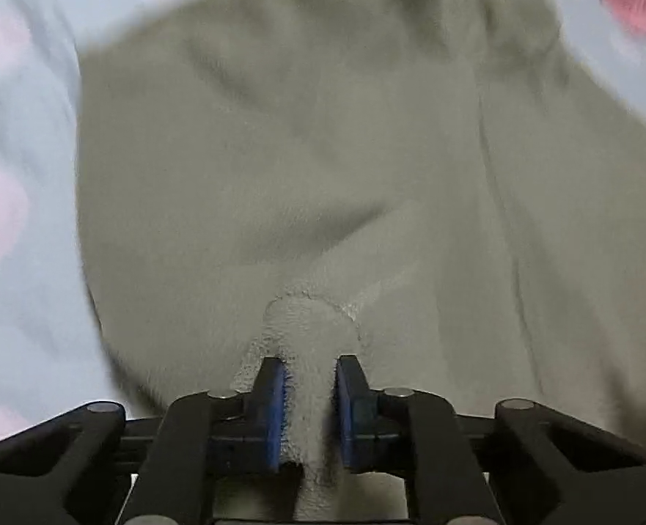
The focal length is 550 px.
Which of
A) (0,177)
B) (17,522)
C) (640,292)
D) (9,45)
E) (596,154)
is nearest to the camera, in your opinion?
(17,522)

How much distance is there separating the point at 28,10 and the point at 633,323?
55.4 centimetres

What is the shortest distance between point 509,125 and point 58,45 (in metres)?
0.36

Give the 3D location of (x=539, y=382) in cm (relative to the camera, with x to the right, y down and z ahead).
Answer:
(14.9, 8.3, 35.4)

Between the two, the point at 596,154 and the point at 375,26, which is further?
the point at 596,154

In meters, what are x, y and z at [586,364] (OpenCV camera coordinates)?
(0.197, 0.077, 0.373)

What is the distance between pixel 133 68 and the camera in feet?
1.01

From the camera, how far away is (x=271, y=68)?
333 millimetres

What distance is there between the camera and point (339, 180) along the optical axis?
321 millimetres

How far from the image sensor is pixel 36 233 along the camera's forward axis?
0.29 meters

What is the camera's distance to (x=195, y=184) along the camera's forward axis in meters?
0.29

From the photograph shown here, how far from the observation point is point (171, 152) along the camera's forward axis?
0.29 metres

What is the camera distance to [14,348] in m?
0.26

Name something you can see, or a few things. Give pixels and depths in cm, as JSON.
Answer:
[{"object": "jacket", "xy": [311, 130], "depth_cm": 33.3}]

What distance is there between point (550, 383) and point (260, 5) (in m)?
0.33

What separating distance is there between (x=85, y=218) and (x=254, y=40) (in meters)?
0.16

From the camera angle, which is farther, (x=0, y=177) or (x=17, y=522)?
(x=0, y=177)

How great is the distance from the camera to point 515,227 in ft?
1.29
